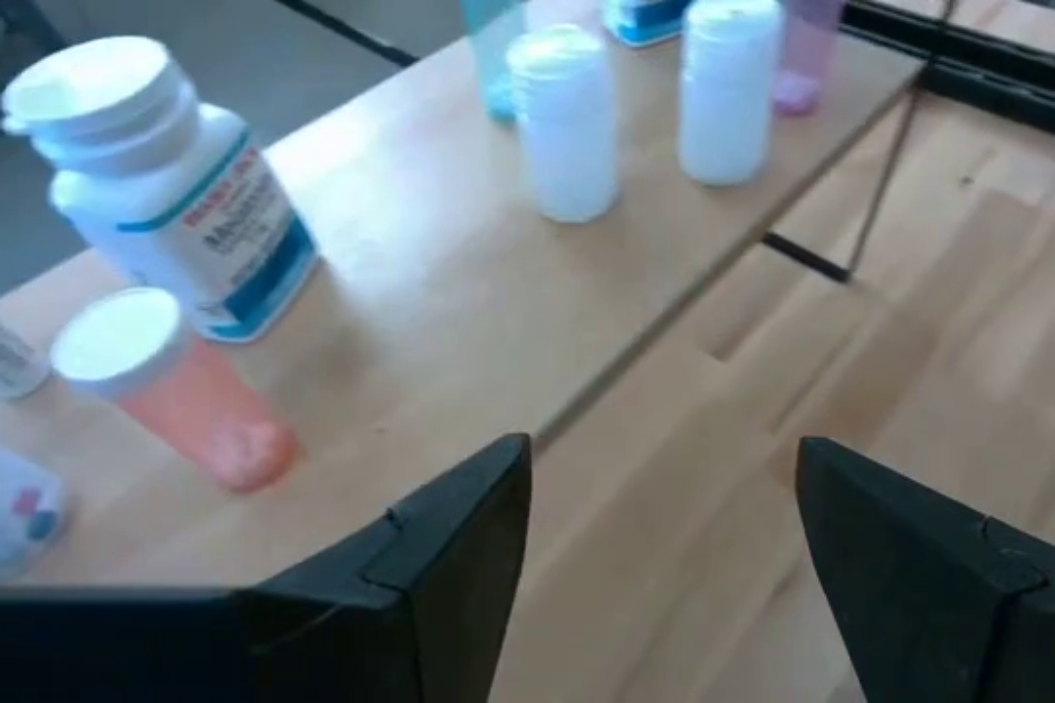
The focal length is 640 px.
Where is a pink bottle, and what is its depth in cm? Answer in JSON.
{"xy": [131, 358], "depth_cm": 13.4}
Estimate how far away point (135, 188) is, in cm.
16.5
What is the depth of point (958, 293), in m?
0.40
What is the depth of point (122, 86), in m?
0.16
